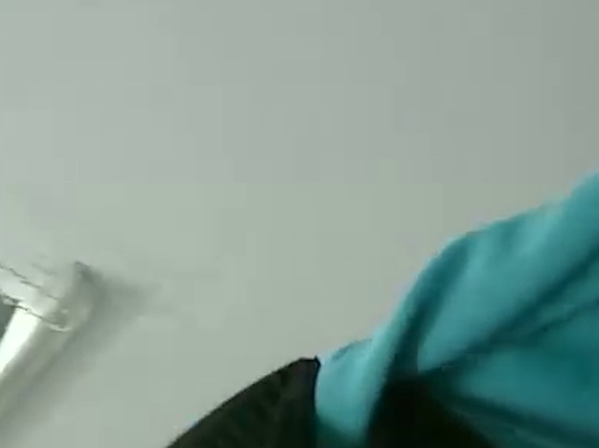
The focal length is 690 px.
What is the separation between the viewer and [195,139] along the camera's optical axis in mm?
530

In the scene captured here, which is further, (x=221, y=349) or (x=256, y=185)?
(x=221, y=349)

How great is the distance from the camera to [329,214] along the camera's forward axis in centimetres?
57.5

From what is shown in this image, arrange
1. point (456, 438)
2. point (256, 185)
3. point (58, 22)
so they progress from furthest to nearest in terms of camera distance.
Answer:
point (256, 185), point (58, 22), point (456, 438)

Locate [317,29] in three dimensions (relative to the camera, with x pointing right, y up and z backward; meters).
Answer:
(0.013, 0.135, -0.489)

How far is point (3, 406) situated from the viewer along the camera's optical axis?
0.62 m

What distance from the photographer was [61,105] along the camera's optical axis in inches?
20.03

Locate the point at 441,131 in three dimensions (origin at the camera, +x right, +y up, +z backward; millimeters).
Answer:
(112, 73, -538)

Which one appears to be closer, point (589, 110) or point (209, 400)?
point (589, 110)

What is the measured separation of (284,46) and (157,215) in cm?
17.0

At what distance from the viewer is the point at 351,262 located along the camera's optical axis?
602 millimetres

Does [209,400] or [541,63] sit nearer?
[541,63]

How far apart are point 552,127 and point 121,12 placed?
0.33 metres

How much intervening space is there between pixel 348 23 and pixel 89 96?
0.19m

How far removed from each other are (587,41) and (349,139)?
0.19 m

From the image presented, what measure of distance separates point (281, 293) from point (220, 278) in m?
0.06

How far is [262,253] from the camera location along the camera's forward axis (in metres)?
0.59

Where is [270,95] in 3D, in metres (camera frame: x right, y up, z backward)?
(-0.021, 0.094, -0.514)

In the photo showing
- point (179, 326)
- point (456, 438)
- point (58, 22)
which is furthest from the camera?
point (179, 326)

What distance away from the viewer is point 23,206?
0.55m

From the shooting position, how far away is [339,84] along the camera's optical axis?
0.51 m

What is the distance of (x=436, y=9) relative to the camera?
48.5 centimetres

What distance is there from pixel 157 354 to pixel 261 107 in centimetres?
25.8
